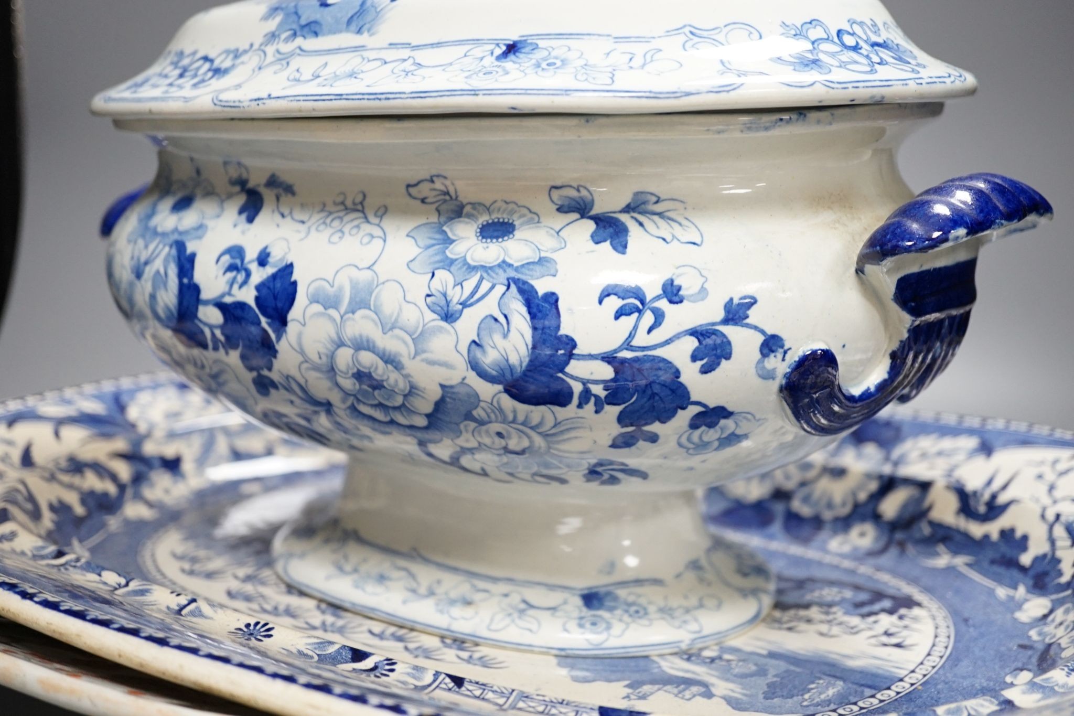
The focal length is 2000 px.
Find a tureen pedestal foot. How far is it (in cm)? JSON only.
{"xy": [526, 563], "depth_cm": 68.1}
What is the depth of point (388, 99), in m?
0.581
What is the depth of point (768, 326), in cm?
59.4
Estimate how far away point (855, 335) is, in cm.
60.7
